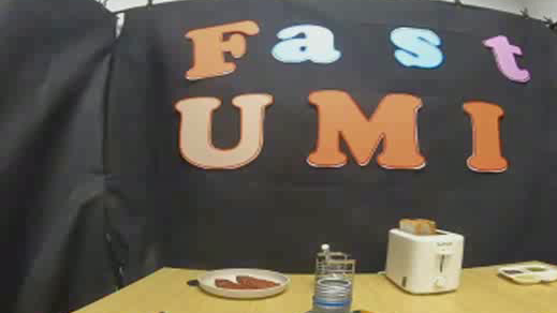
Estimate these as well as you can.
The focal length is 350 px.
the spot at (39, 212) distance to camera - 74 centimeters
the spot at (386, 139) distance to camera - 91 centimeters
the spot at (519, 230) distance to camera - 82 centimeters
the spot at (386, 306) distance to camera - 60 centimeters
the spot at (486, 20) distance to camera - 95 centimeters
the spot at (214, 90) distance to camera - 98 centimeters
